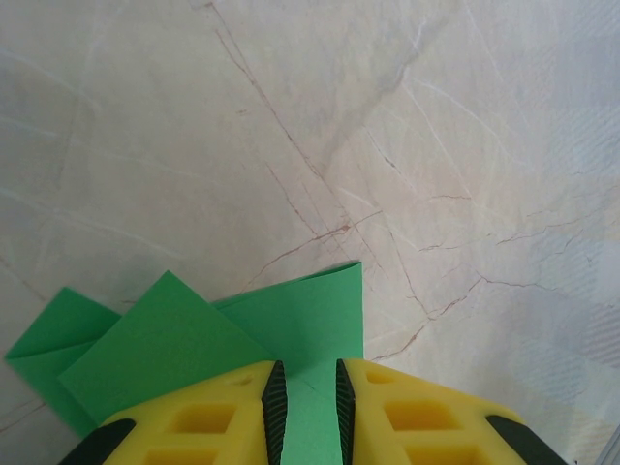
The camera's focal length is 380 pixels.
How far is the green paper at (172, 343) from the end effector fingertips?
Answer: 3.5 centimetres
